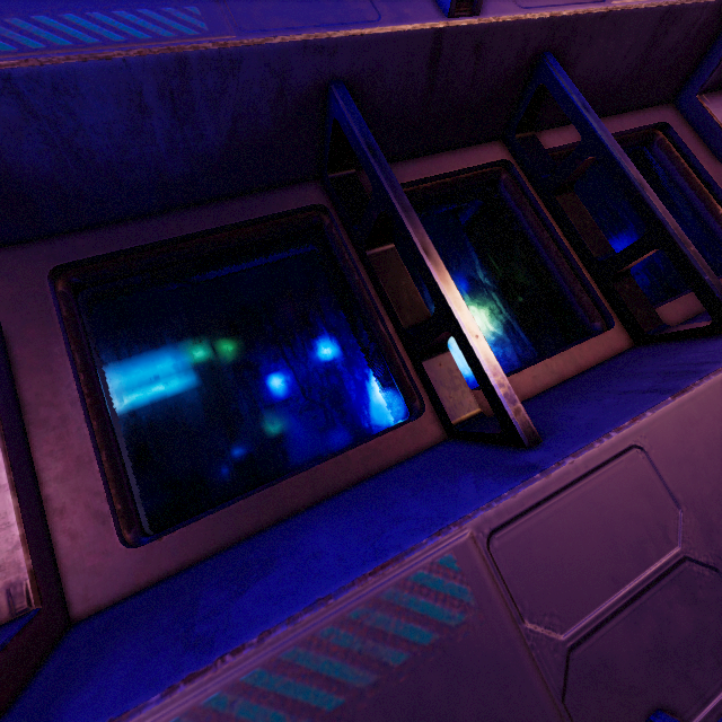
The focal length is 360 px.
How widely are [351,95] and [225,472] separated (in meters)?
1.68

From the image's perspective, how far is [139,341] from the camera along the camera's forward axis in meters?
1.57

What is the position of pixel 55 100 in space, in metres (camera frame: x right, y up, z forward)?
(-0.98, 0.84, 1.16)

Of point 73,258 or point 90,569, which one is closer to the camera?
point 90,569

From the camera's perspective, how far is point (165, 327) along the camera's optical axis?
1611 mm

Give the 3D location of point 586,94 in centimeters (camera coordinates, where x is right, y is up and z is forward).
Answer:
(135, 160, 216)

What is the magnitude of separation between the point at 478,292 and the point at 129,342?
1.73m

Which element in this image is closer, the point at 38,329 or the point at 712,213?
the point at 38,329

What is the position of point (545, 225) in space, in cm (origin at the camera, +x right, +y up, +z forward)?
(104, 77, 204)

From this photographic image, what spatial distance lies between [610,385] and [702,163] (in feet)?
7.18

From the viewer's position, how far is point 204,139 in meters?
1.44

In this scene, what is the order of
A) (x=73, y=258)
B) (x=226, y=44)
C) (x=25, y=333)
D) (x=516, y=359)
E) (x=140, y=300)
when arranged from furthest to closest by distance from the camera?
(x=516, y=359), (x=140, y=300), (x=73, y=258), (x=25, y=333), (x=226, y=44)

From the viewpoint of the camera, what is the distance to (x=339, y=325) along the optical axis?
1.77m

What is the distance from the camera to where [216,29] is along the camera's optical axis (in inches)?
49.2

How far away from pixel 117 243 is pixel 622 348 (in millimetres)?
2392

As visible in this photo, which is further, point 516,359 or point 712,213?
point 712,213

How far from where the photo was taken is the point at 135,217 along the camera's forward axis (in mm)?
1550

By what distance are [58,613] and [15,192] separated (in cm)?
141

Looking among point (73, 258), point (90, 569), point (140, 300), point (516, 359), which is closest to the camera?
point (90, 569)

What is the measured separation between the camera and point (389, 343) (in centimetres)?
167

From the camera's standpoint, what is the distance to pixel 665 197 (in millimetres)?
2523

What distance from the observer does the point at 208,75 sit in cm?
128

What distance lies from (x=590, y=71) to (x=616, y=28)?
0.61 feet
